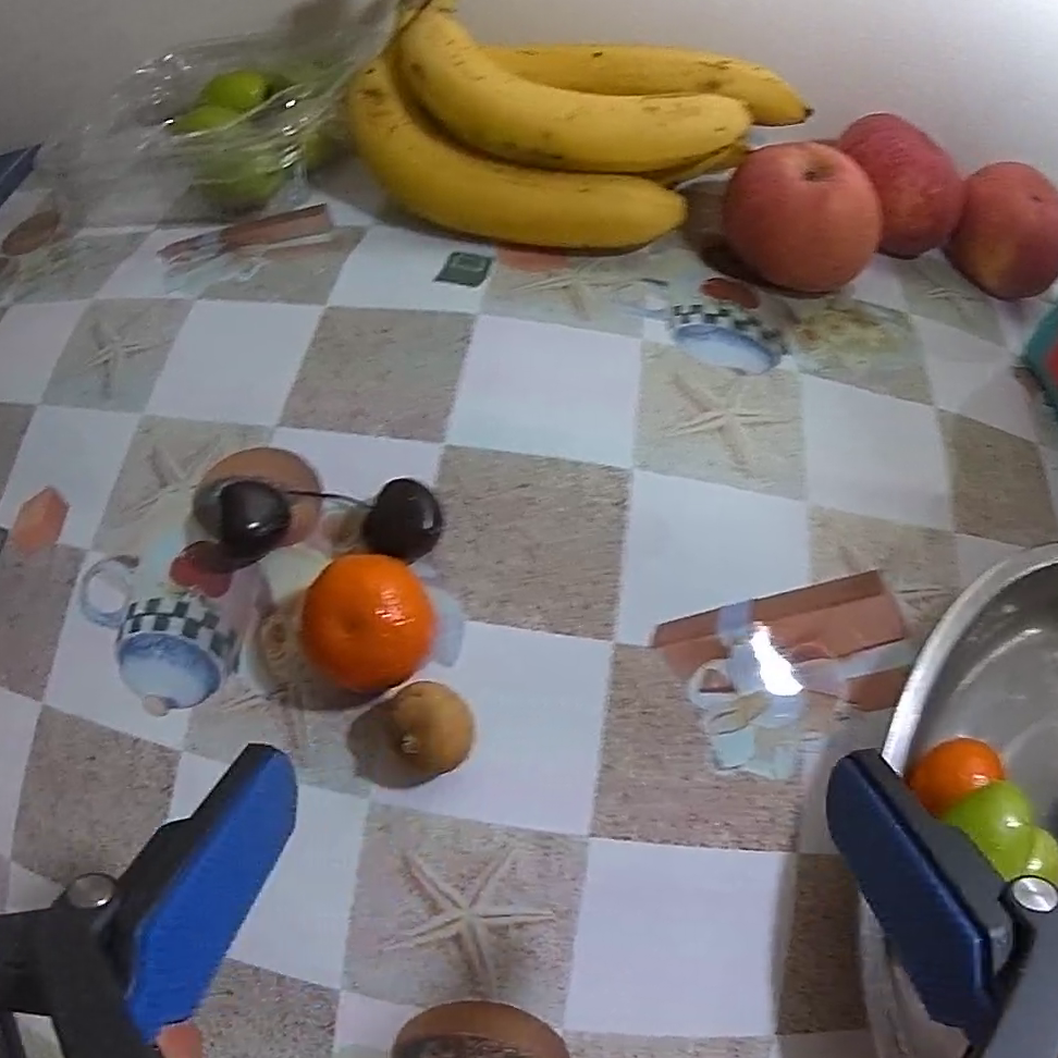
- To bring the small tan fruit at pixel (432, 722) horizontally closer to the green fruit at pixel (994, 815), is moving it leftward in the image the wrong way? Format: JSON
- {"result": "yes"}
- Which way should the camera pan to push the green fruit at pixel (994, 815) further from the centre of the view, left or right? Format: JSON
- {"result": "left"}
